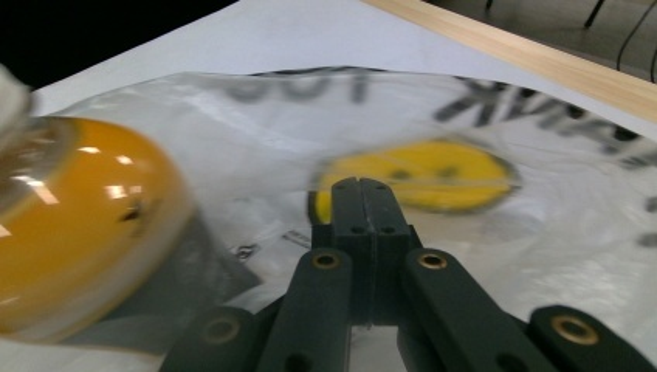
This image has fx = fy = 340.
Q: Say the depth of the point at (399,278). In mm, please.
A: It's 80 millimetres away.
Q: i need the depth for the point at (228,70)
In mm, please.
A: Close to 348 millimetres.
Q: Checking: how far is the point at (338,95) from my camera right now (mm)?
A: Its depth is about 290 millimetres.
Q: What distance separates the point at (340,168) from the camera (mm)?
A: About 247 millimetres from the camera.
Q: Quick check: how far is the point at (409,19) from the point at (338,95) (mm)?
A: About 161 millimetres apart.
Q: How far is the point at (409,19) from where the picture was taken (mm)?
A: I'd estimate 376 millimetres.
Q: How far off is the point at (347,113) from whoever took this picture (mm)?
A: Estimated at 279 millimetres.
